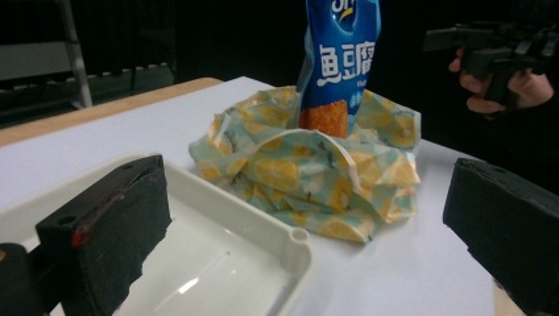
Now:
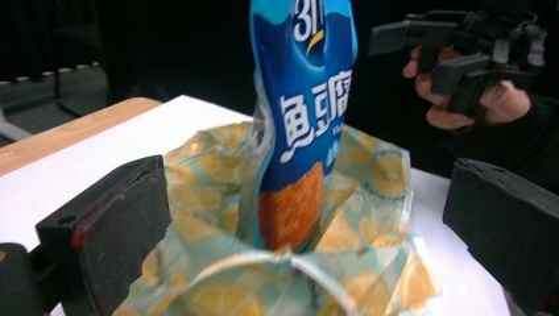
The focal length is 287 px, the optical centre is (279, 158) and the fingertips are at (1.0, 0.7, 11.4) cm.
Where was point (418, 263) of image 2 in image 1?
[406, 162]
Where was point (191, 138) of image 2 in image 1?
[253, 96]
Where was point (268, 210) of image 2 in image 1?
[306, 123]
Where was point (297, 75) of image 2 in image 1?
[332, 33]
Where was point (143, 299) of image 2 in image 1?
[224, 161]
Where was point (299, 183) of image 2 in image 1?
[328, 107]
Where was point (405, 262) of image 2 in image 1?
[395, 158]
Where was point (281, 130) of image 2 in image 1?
[318, 64]
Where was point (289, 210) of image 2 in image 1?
[320, 126]
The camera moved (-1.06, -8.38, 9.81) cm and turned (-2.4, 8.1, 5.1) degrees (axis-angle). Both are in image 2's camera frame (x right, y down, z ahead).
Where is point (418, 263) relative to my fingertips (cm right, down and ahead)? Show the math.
In image 1: (406, 162)
Lens distortion: small
Without the rotation = (406, 162) rotated by (2.4, -8.1, -5.1) degrees = (360, 141)
Shift in y = 141 − 263 = -122 px
Pixels from centre = 141 − 158 = -17 px
Depth = (focal length × move down − pixels from centre × move ahead) ÷ shift = (287 × (-8.38) − (-17) × 9.81) ÷ (-122) = (-2405.06 − (-166.77)) ÷ (-122) = -2238.29 ÷ (-122) = 18.3 cm
Right of the camera = (x − centre x) × depth ÷ focal length = (418 − 279) × 18.3 ÷ 287 = 8.9 cm
Down from the camera = (y − centre y) × depth ÷ focal length = (263 − 158) × 18.3 ÷ 287 = 6.7 cm
From the fingertips = (right, down, depth) − fingertips = (8.9, 6.7, 18.3) − (1.0, 0.7, 11.4) = (7.9, 6.0, 6.9) cm
Would closing now pinch that exact spot? no
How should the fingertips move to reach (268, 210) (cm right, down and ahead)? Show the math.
In image 1: (306, 123)
Lens distortion: small
Without the rotation = (306, 123) rotated by (2.4, -8.1, -5.1) degrees = (262, 110)
Shift in y = 110 − 210 = -100 px
Pixels from centre = 110 − 158 = -48 px
Depth = (focal length × move down − pixels from centre × move ahead) ÷ shift = (287 × (-8.38) − (-48) × 9.81) ÷ (-100) = (-2405.06 − (-470.88)) ÷ (-100) = -1934.18 ÷ (-100) = 19.3 cm
Right of the camera = (x − centre x) × depth ÷ focal length = (268 − 279) × 19.3 ÷ 287 = -0.7 cm
Down from the camera = (y − centre y) × depth ÷ focal length = (210 − 158) × 19.3 ÷ 287 = 3.5 cm
From the fingertips = (right, down, depth) − fingertips = (-0.7, 3.5, 19.3) − (1.0, 0.7, 11.4) = (-1.7, 2.8, 7.9) cm
Would closing now pinch that exact spot? no
